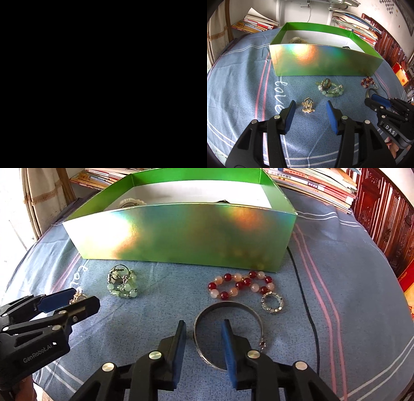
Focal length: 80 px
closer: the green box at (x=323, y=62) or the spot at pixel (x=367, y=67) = The green box at (x=323, y=62)
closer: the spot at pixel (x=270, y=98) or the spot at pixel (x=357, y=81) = The spot at pixel (x=270, y=98)
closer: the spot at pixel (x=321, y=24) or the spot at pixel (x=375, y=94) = The spot at pixel (x=375, y=94)
